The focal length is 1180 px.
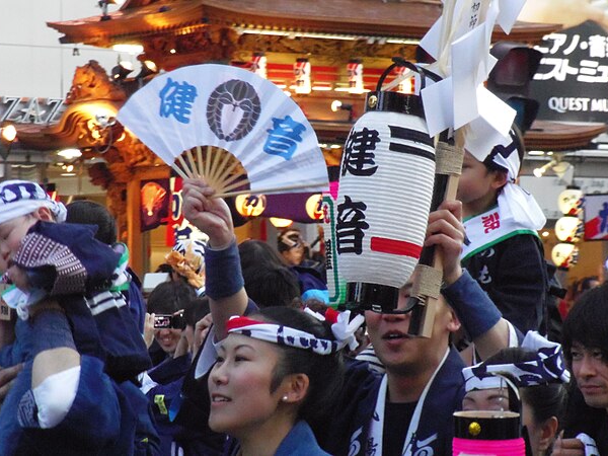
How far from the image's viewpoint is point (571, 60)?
2050 centimetres

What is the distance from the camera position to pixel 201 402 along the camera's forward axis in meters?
3.68

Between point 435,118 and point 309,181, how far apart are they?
57cm

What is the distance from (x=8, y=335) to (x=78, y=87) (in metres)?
11.7

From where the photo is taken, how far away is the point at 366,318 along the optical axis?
3296 mm

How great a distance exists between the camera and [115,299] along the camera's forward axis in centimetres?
290

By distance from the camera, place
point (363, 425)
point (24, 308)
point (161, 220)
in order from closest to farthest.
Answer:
point (24, 308) → point (363, 425) → point (161, 220)

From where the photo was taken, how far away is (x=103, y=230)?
13.1 ft

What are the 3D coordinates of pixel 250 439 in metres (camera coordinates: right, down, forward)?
(-0.14, 0.56, 3.15)

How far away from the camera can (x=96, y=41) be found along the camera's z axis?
1428 centimetres

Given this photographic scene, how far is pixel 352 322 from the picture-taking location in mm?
3318

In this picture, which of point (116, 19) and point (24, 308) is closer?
point (24, 308)

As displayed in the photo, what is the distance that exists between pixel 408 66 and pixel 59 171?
49.7 ft

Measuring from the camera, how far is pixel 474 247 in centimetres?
376

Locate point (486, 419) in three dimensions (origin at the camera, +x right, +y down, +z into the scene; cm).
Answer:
(37, 38, 236)

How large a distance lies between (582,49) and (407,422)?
18.4 meters

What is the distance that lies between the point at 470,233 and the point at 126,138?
10.4 m

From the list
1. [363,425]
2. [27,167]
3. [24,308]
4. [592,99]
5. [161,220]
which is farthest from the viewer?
[592,99]

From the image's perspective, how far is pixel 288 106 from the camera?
348 cm

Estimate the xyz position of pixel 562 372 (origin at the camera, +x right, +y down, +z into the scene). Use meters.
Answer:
(0.64, 0.36, 2.93)

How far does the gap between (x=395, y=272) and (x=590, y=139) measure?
45.2 ft

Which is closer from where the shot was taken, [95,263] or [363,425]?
[95,263]

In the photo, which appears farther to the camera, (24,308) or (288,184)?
(288,184)
